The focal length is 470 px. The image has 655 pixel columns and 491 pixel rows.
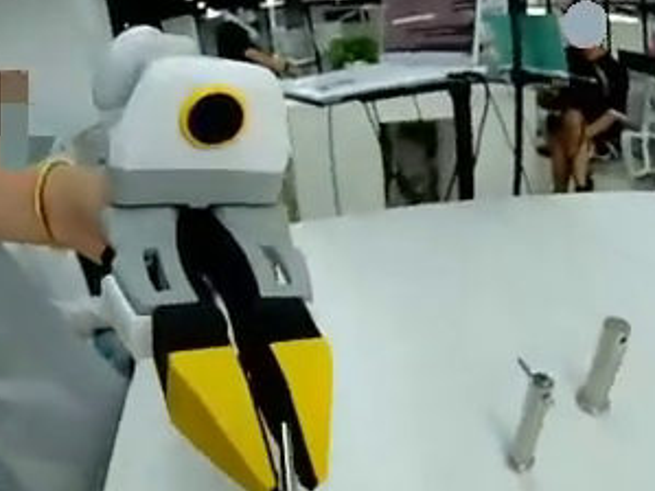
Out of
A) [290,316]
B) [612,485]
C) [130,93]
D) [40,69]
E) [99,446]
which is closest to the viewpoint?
[290,316]

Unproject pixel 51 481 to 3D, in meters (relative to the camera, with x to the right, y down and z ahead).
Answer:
(-0.184, 0.149, 0.239)

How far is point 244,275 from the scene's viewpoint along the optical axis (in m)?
0.176

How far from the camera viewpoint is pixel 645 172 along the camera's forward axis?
2085 millimetres

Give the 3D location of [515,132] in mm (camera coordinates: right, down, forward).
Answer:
(782, -504, 1803)

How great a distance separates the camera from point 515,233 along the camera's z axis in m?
0.524

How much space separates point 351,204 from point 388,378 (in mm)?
1940

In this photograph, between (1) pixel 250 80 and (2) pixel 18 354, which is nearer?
(1) pixel 250 80

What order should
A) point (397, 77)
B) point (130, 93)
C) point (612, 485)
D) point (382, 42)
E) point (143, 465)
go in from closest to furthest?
point (130, 93), point (612, 485), point (143, 465), point (397, 77), point (382, 42)

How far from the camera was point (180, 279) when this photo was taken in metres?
0.156

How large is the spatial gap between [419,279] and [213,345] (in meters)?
0.331

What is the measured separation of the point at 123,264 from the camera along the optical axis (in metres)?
0.153

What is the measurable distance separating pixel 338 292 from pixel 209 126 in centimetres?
28.0

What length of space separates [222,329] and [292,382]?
0.028 m

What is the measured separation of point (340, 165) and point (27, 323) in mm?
1953

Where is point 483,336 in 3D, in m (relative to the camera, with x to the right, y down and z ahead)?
(0.124, 0.067, 0.349)

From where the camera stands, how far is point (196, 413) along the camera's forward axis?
11.8 centimetres

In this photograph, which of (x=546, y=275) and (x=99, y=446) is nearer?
(x=99, y=446)

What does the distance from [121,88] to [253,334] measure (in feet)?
0.394

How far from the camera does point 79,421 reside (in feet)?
0.945

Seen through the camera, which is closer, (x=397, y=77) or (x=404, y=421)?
(x=404, y=421)

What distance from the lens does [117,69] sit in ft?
0.575

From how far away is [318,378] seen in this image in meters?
0.137
